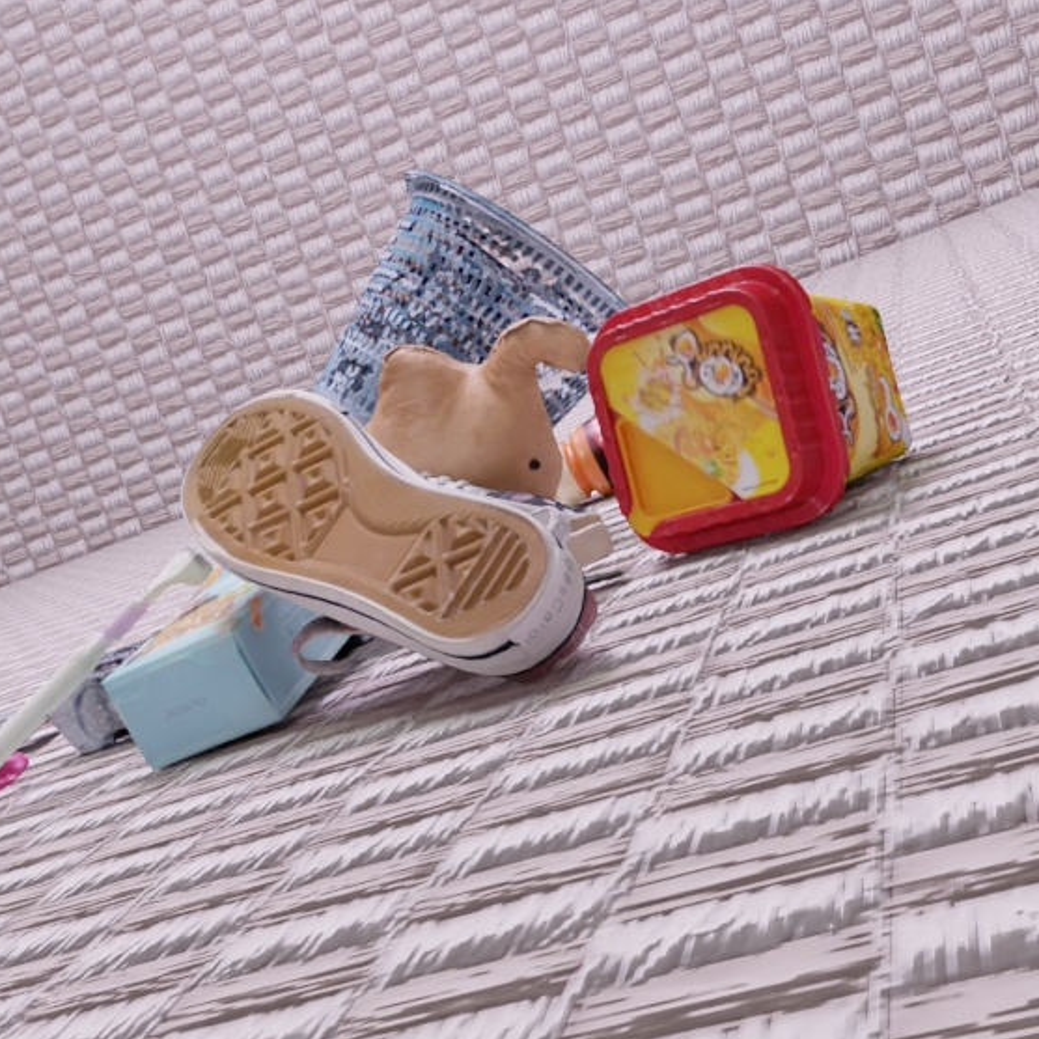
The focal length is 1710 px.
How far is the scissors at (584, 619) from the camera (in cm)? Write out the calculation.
Opposite edges: (335, 655), (628, 580)
Real size parallel to the image plane ≈ 14.9 cm
Apparent size = sqrt((628 - 335)^2 + (655 - 580)^2) = 302 px
Distance = focal length * real size / apparent size = 1710 * 14.9 / 302 = 84.4 cm
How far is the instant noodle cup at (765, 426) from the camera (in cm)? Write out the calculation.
Opposite edges: (601, 439), (893, 365)
Real size parallel to the image plane ≈ 13.9 cm
Apparent size = sqrt((893 - 601)^2 + (439 - 365)^2) = 301 px
Distance = focal length * real size / apparent size = 1710 * 13.9 / 301 = 79.0 cm
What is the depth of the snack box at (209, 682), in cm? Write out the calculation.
Opposite edges: (145, 760), (312, 612)
Real size parallel to the image plane ≈ 10.9 cm
Apparent size = sqrt((312 - 145)^2 + (760 - 612)^2) = 223 px
Distance = focal length * real size / apparent size = 1710 * 10.9 / 223 = 83.6 cm
